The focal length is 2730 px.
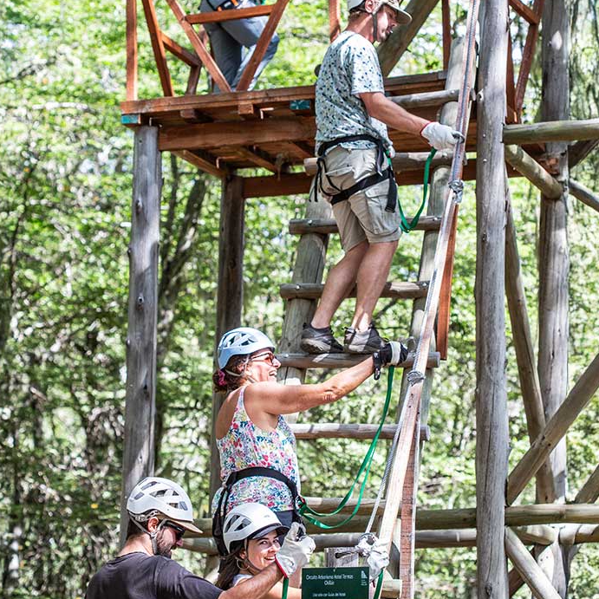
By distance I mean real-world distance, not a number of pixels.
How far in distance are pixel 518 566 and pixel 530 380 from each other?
2585 millimetres

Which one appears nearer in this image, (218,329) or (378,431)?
(378,431)

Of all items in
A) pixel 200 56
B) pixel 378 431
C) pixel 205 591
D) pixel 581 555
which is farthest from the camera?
pixel 581 555

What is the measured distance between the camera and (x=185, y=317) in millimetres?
33091

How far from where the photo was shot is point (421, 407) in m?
12.9

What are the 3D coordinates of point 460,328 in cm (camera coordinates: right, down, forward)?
(187, 33, 3177)

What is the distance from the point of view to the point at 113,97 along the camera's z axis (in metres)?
31.0

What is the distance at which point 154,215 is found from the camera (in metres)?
16.2

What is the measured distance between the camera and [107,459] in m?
32.4

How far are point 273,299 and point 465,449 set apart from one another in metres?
3.36

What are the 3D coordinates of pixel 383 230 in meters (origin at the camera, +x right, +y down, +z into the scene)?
(0.39, -0.32, 12.70)

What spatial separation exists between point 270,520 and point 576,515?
6640 mm

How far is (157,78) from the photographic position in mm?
31655

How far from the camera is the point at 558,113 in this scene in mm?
18670

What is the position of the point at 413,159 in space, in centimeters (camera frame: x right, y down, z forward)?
(62, -77, 1488)

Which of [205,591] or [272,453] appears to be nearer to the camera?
[205,591]

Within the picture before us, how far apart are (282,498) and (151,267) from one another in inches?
251

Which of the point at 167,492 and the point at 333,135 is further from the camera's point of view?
the point at 333,135

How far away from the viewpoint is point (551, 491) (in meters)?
17.8

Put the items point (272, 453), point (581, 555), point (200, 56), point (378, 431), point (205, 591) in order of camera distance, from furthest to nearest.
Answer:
point (581, 555) → point (200, 56) → point (378, 431) → point (272, 453) → point (205, 591)

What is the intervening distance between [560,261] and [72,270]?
1405 cm

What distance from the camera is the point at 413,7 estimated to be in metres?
16.5

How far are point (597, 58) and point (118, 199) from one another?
24.9 feet
